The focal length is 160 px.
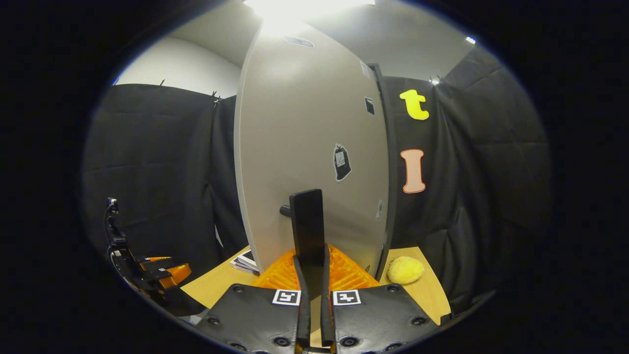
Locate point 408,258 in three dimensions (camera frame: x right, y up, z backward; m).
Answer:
(0.429, -0.411, -0.550)

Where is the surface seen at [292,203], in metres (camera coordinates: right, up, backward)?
(-0.017, -0.018, -0.111)

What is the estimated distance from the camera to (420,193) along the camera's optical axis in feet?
2.89

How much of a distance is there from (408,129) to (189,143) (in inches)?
61.80

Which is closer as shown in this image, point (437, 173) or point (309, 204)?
point (309, 204)

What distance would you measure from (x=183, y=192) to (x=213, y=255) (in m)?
0.62

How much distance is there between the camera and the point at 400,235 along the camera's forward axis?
0.93 metres

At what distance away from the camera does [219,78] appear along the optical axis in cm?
127.8

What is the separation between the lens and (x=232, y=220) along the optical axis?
39.12 inches

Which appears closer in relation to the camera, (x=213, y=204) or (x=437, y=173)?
(x=437, y=173)

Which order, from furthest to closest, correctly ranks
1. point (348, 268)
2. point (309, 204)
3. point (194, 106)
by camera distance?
point (194, 106), point (309, 204), point (348, 268)

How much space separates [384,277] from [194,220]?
129.6cm

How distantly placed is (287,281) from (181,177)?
1239 millimetres

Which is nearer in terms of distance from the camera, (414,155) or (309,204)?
(309,204)

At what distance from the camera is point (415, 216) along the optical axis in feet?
2.97

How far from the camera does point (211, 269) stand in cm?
86.8

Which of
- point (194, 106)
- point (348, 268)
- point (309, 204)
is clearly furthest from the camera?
point (194, 106)

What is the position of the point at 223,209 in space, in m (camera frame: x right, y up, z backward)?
(-0.668, -0.234, -0.985)

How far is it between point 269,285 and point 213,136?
1.22 metres

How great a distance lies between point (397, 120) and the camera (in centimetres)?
85.2

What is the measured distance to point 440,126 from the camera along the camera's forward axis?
2.620ft

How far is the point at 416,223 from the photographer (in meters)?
0.91

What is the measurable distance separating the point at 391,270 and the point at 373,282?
68.5cm
